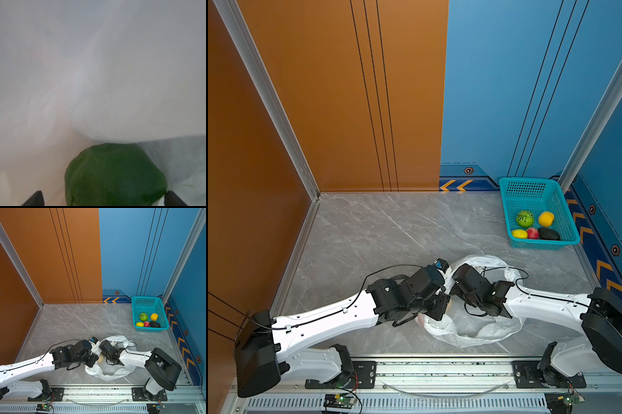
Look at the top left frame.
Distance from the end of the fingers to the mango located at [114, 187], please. I'd put it at 14 mm.
